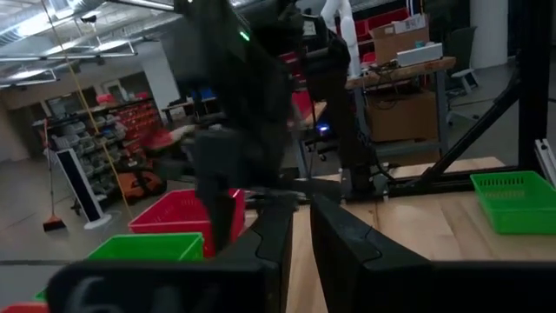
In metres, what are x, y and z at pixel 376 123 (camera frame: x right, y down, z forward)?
(0.864, -0.319, 2.511)

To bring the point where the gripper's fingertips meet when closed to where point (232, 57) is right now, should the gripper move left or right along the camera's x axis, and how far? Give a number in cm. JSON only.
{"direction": "left", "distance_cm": 4.6}

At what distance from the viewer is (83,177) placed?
3380 mm

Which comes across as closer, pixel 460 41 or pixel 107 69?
pixel 460 41

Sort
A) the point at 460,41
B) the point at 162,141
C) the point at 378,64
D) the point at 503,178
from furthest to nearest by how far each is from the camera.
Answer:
the point at 460,41
the point at 162,141
the point at 378,64
the point at 503,178

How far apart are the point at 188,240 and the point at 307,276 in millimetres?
290

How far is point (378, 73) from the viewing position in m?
2.269

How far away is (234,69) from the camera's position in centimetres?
21.7

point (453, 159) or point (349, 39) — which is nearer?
point (453, 159)

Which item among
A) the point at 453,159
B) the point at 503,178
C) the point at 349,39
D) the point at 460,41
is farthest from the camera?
the point at 460,41

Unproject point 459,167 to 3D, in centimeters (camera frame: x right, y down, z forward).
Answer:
(51.9, 2.2, 80.8)

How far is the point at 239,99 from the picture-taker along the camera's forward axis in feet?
0.769

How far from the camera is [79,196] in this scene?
133.06 inches

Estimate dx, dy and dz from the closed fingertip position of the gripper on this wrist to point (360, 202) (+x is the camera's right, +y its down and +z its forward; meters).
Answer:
(0.207, 0.096, 0.651)

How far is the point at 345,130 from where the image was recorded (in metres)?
0.641

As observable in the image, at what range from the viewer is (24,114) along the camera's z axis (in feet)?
16.260

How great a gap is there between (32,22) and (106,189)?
2955mm

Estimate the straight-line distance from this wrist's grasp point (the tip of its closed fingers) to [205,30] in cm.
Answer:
16.7

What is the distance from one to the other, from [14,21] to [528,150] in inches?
246.62

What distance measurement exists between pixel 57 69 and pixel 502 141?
664.8 centimetres

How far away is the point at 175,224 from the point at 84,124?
4451mm

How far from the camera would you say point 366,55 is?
2.958 metres

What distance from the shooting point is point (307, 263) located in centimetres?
57.9

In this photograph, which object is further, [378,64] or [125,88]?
[125,88]

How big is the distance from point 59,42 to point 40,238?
11.191ft

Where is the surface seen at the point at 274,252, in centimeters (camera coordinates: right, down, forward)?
(-0.1, 2.1, 6.2)

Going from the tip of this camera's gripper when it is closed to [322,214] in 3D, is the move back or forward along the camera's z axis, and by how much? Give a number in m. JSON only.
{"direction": "back", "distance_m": 0.023}
